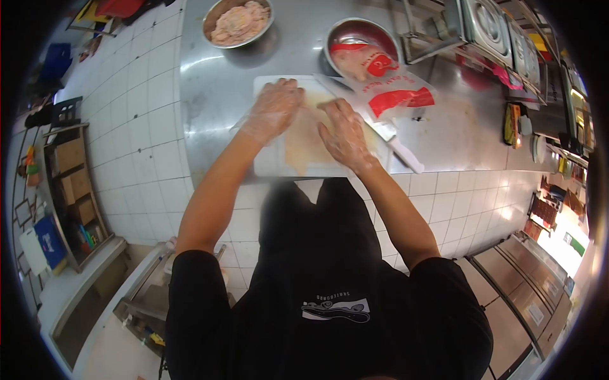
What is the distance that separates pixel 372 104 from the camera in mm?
279

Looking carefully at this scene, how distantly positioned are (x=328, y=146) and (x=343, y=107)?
0.084 metres

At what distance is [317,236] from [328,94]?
80.2 cm

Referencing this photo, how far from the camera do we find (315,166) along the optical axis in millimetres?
463

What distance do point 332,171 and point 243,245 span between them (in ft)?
4.593

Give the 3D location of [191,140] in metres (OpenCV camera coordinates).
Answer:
(-0.306, -0.146, 0.446)

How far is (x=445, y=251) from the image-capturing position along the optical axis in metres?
1.715

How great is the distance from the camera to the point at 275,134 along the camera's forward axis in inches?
13.59

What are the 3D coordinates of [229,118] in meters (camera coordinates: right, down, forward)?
(-0.188, -0.190, 0.436)

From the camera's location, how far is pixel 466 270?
5.836ft

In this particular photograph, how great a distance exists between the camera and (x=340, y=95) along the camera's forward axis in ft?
1.345

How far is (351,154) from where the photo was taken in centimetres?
34.9

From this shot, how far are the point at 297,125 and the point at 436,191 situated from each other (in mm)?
1611

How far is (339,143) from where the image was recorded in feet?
1.151

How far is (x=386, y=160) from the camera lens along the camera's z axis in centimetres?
46.7

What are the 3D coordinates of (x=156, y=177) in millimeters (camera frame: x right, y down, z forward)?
(-1299, -147, 1344)
